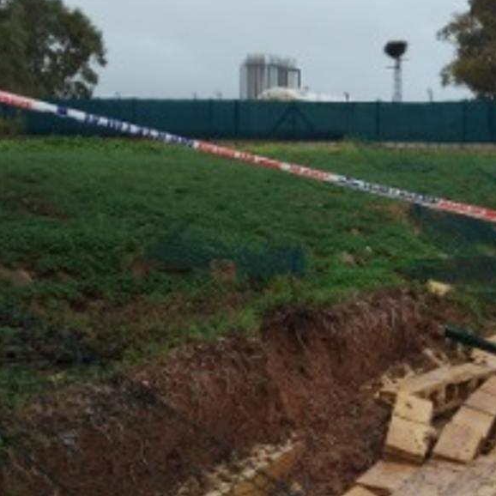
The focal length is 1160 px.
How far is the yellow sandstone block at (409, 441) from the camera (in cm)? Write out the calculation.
Edges: (385, 434), (431, 446)
Real size: about 27.5 cm
Size in the image = sqrt((431 - 385)^2 + (446 - 434)^2) = 48 px
Distance from the camera = focal length * real size / size in the image = 1160 * 27.5 / 48 = 664.6 cm
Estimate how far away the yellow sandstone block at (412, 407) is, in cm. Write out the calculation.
Edges: (394, 402), (433, 414)
Real size: about 24.4 cm
Size in the image = sqrt((433 - 394)^2 + (414 - 402)^2) = 41 px
Distance from the camera = focal length * real size / size in the image = 1160 * 24.4 / 41 = 690.3 cm
